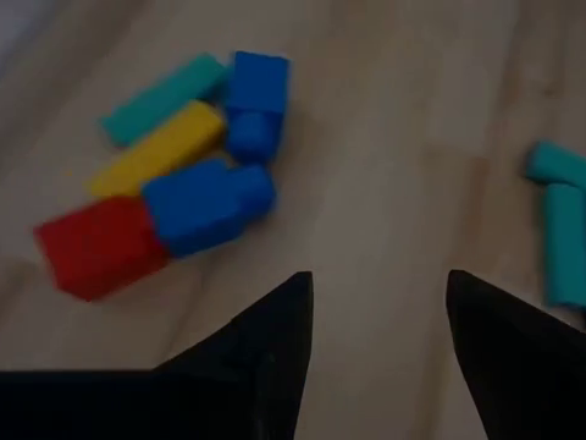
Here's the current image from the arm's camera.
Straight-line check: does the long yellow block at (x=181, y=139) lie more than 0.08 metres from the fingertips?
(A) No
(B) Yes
B
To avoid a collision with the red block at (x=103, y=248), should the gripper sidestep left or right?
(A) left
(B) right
B
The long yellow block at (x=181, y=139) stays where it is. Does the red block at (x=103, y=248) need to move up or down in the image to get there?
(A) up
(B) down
A
